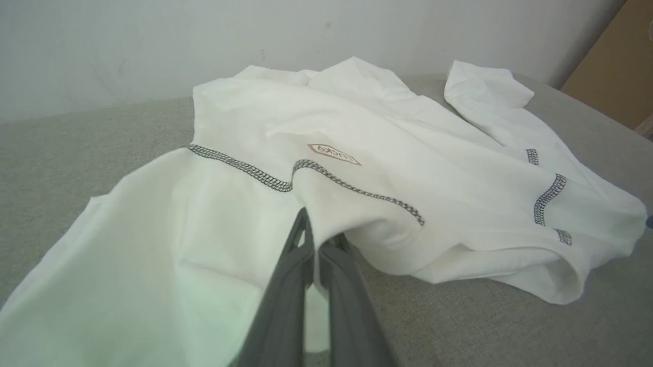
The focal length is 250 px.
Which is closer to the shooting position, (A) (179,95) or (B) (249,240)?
(B) (249,240)

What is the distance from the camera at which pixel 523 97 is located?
32.4 cm

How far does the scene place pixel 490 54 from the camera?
659 mm

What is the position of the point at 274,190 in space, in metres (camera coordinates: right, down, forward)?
(-0.039, 0.010, 0.197)

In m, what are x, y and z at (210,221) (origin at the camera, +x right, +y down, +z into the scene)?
(-0.079, 0.031, 0.174)

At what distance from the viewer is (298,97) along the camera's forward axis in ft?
0.929

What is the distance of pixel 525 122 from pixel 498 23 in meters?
0.474

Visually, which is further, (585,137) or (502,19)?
(502,19)

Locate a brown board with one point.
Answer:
(620, 66)

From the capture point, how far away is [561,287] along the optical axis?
17.2 centimetres

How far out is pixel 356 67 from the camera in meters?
0.359

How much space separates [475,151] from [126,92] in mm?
532

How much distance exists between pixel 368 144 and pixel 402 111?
10.0 centimetres

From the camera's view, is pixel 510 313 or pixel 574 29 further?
pixel 574 29

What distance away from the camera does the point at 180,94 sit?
0.461 metres

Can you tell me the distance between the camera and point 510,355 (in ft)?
0.468

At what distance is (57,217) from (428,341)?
0.865 feet

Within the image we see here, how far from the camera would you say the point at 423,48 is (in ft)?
1.888
